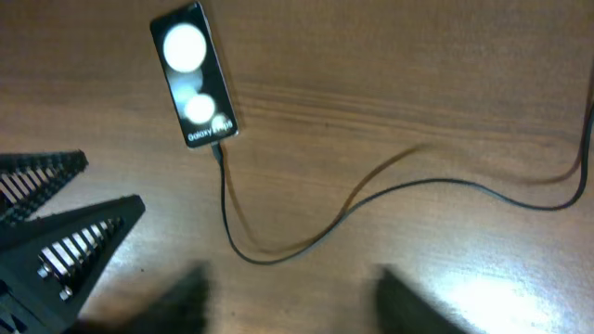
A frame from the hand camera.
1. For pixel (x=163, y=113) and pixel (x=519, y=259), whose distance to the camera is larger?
pixel (x=163, y=113)
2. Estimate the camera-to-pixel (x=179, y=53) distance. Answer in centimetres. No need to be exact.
about 36 cm
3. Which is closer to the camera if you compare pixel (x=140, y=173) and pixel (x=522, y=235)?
pixel (x=522, y=235)
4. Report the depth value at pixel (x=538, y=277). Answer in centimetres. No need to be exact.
about 32 cm
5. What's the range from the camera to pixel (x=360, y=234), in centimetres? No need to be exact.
about 35 cm
